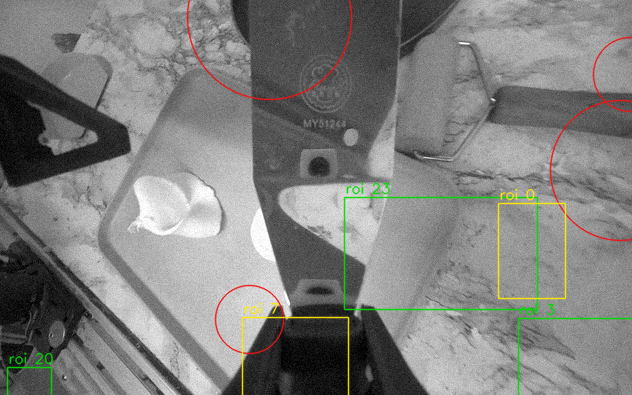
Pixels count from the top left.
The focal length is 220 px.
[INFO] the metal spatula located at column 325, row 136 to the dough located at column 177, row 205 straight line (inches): 10
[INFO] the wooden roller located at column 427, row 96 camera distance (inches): 7
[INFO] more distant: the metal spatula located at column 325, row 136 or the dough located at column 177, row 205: dough
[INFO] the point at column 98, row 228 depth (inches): 12
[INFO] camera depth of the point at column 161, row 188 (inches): 10
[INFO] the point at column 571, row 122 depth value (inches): 7
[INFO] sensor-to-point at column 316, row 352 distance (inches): 3
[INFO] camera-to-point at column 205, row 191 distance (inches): 11
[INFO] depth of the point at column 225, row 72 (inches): 12
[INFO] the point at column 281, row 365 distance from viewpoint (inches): 3
